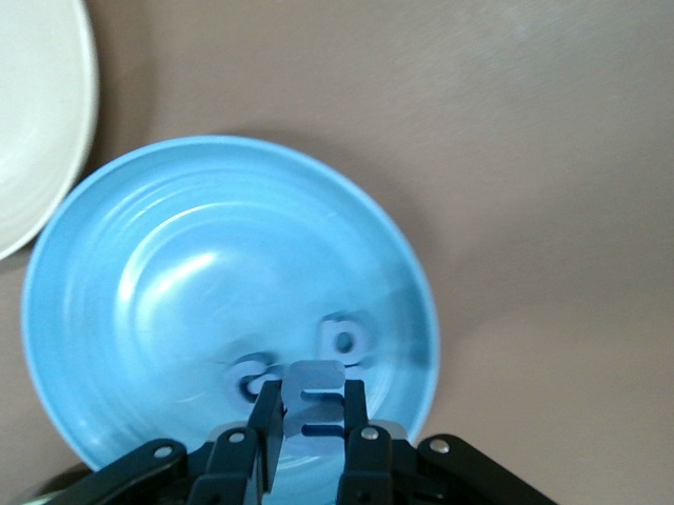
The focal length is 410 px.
The spot at pixel (x=530, y=170) appears at a camera distance of 191 millimeters.
Of the two, the spot at pixel (x=256, y=483) and the spot at pixel (x=548, y=136), the one nearest the camera is the spot at pixel (x=256, y=483).
Comparing the spot at pixel (x=448, y=326) with the spot at pixel (x=332, y=189), the object at greater depth is the spot at pixel (x=448, y=326).
The distance of the spot at pixel (x=129, y=27) from the spot at pixel (x=530, y=170) is about 200 millimeters.
The real-world distance between the spot at pixel (x=548, y=136) and the spot at pixel (x=170, y=78) is approximately 180 millimeters.
The 3D distance between the spot at pixel (x=332, y=189) and the spot at pixel (x=256, y=483) comes to 117 millimeters.
From where the picture was taken, the spot at pixel (x=129, y=27) is about 189 millimeters away.
From the lens, the spot at pixel (x=170, y=78) is about 193 millimeters away.
